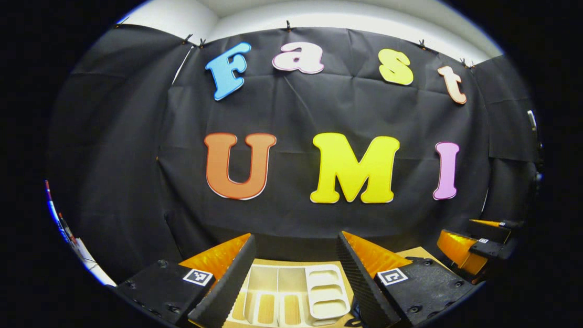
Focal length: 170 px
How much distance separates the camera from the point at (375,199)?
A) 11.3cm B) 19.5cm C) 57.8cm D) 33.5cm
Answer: C
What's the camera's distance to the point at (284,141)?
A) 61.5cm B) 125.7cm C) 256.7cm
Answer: A
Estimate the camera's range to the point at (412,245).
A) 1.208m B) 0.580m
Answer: B
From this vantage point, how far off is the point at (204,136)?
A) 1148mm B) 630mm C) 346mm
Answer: B
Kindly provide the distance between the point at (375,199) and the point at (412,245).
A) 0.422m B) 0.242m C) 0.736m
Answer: A
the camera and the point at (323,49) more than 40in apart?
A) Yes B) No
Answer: B
